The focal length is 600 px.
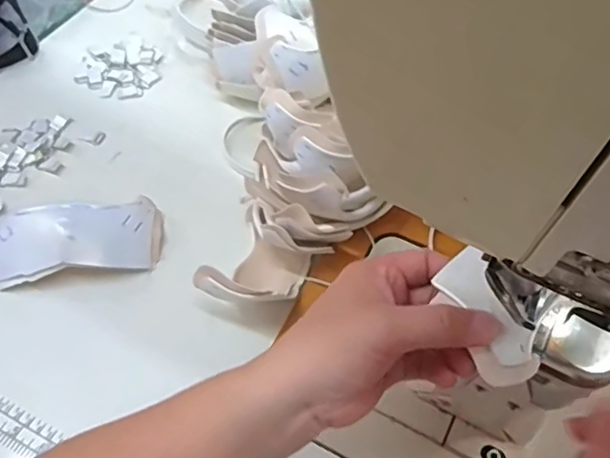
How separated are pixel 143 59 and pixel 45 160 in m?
0.16

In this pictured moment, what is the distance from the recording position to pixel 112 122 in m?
0.60

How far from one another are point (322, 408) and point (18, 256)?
1.025ft

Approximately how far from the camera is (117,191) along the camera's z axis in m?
0.56

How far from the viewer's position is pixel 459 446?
42.7cm

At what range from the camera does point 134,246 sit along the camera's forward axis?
0.50 m

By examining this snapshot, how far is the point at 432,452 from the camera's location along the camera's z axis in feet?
1.41

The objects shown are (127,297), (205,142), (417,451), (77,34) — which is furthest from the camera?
(77,34)

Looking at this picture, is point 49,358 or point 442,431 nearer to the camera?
point 442,431

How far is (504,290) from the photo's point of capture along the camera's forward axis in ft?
0.90

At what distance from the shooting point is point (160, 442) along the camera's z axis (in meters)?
0.30

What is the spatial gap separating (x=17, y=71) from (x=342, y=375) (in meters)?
0.53

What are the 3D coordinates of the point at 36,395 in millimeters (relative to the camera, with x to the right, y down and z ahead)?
(-229, 142, 519)

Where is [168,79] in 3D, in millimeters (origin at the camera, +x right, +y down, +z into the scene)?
(-145, -160, 644)

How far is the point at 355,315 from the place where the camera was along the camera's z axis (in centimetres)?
28.7

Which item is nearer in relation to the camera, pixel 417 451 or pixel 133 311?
pixel 417 451

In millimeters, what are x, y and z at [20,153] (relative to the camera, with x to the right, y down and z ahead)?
(-265, -70, 567)

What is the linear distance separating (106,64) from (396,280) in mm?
465

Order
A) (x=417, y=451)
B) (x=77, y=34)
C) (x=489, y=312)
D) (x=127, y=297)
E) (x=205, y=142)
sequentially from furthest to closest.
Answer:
(x=77, y=34), (x=205, y=142), (x=127, y=297), (x=417, y=451), (x=489, y=312)

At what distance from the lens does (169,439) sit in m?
0.30

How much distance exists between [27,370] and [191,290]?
0.15 meters

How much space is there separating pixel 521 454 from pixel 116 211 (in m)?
0.36

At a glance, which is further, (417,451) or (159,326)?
(159,326)
